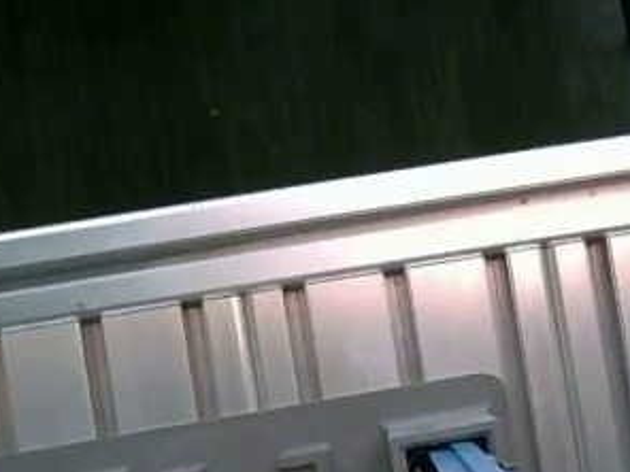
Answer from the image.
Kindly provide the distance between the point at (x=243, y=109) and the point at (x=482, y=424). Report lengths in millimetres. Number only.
954
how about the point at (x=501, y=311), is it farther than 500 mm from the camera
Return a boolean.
False
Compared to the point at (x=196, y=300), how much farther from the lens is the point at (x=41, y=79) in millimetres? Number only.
886
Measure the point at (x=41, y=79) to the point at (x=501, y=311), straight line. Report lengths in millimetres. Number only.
1028
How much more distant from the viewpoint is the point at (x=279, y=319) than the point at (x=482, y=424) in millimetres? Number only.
48
